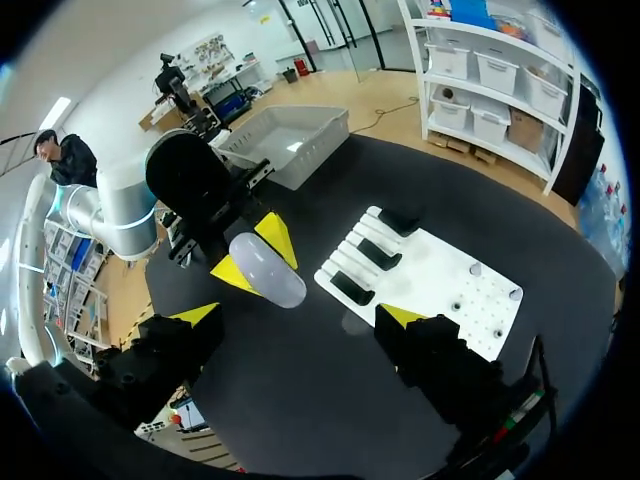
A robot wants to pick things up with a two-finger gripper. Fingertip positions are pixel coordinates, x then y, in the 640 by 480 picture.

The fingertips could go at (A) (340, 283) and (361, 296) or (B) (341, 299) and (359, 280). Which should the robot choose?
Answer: B

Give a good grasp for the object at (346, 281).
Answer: [[343, 304], [363, 279]]

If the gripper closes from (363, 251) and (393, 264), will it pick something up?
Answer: No

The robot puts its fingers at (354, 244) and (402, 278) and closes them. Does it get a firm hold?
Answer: Yes

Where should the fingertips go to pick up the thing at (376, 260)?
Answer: [[367, 275], [391, 243]]

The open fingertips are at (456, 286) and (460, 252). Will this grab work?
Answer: No

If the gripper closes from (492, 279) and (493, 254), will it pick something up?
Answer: No

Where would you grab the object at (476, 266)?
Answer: [[462, 263], [486, 281]]

